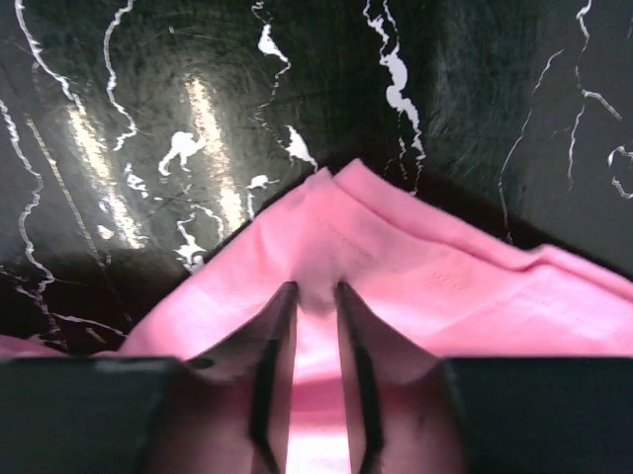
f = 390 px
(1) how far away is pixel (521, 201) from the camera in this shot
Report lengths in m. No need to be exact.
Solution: 0.14
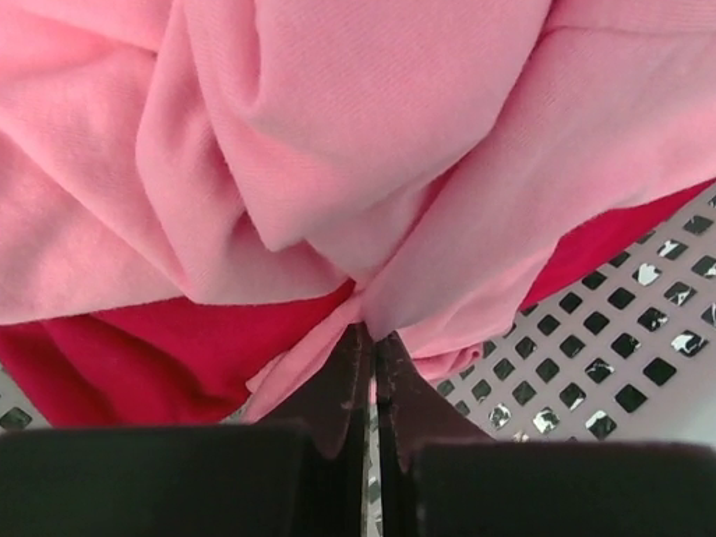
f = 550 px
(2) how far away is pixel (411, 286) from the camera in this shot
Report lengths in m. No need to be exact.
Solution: 0.12
